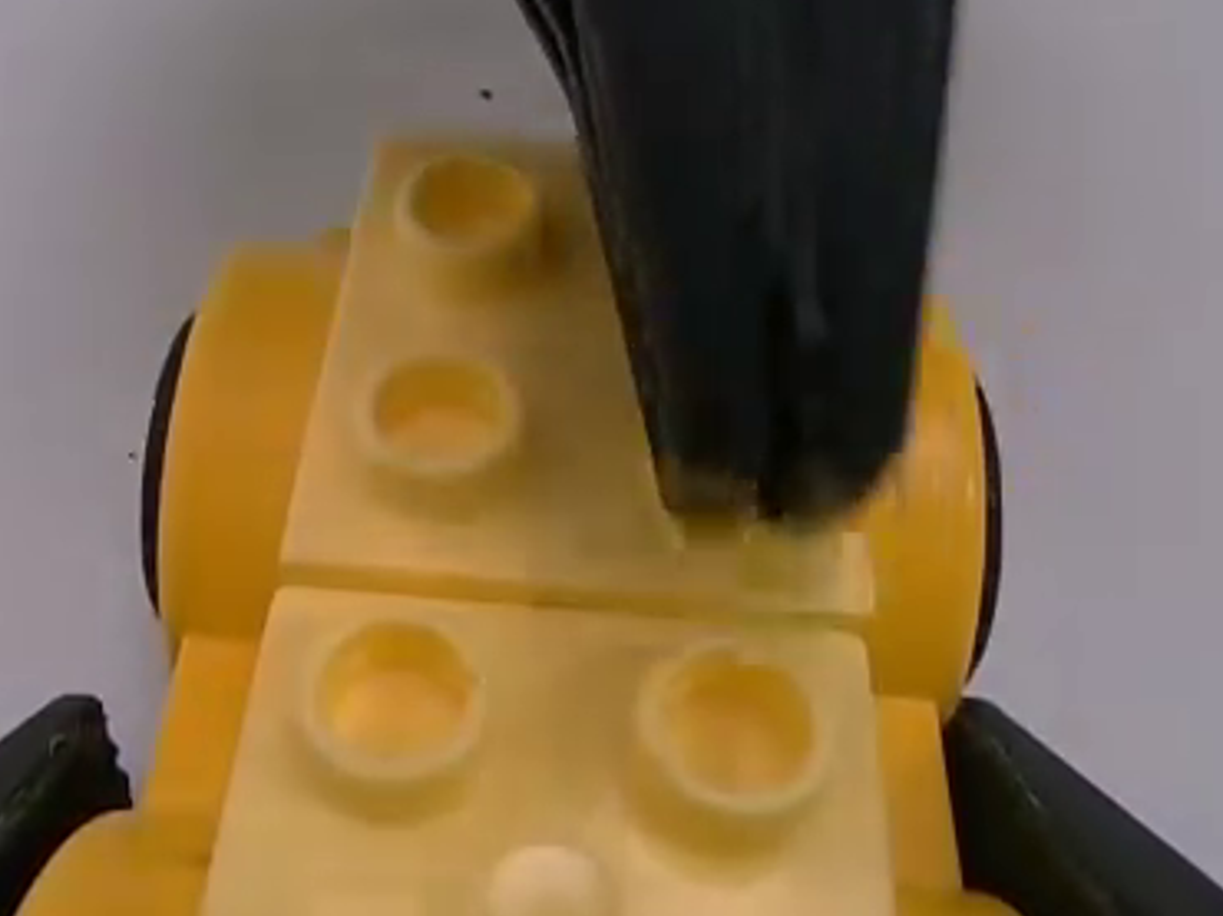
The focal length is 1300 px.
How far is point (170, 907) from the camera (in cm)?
6.5
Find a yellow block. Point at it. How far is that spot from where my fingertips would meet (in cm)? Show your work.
Where the fingertips would meet: at (507, 775), depth ≈ 9.5 cm
Yellow block: at (563, 848), depth ≈ 6.1 cm
Forward = object depth - fingertip depth = 6.1 - 9.5 = -3.4 cm
Right of the fingertips ≈ 0.2 cm
Down from the fingertips ≈ -0.9 cm
Straight-line distance = sqrt(forward^2 + right^2 + down^2) = sqrt((-3.4)^2 + 0.2^2 + (-0.9)^2) = 3.5 cm
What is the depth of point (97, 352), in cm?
13.0
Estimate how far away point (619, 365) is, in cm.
7.7
